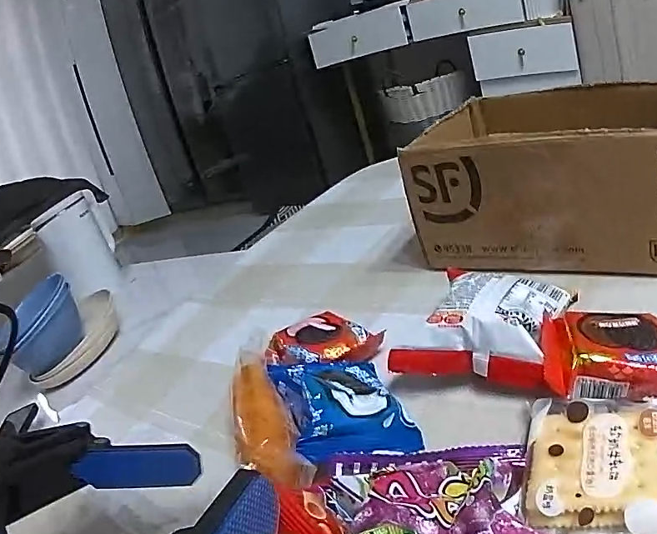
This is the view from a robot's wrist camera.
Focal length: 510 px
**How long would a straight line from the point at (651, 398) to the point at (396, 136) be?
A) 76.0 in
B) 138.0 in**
A

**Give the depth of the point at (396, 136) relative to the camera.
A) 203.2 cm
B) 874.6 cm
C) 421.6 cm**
A

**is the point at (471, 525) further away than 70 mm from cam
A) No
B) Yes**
B

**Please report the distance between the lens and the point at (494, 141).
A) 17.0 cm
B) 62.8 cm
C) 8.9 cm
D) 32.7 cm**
D

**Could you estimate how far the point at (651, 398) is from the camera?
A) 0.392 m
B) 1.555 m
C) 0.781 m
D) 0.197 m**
D

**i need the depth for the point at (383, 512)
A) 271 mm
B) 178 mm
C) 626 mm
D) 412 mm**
B

